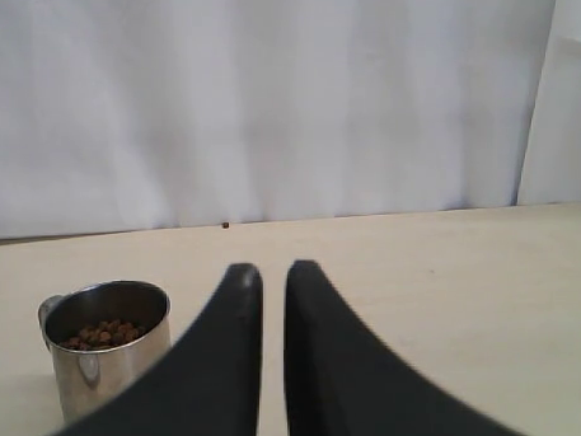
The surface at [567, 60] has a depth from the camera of 70 centimeters.
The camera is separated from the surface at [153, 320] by 45 centimeters.
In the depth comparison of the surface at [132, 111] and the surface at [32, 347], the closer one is the surface at [32, 347].
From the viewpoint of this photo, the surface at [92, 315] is 45 centimeters away.
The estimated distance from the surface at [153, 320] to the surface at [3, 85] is 34 centimeters.
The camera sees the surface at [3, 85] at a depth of 63 centimeters.
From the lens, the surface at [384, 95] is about 69 centimeters away.
